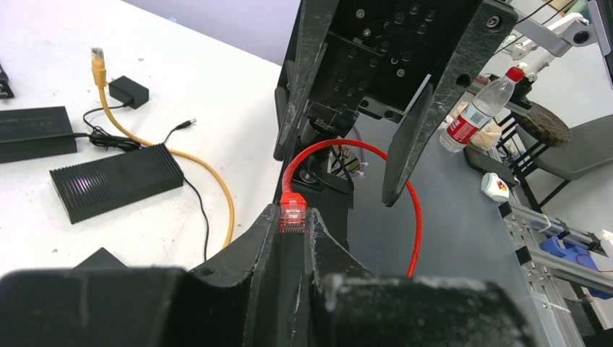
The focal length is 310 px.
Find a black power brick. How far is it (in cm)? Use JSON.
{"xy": [37, 136], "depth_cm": 38.1}
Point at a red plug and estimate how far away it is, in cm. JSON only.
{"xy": [292, 200], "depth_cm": 15.0}
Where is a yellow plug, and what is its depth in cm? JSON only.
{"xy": [98, 69], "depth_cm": 35.7}
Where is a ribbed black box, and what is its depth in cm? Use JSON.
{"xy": [100, 184], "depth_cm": 38.2}
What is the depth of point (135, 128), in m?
0.49
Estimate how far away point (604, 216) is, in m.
1.92
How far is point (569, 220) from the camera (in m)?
2.09
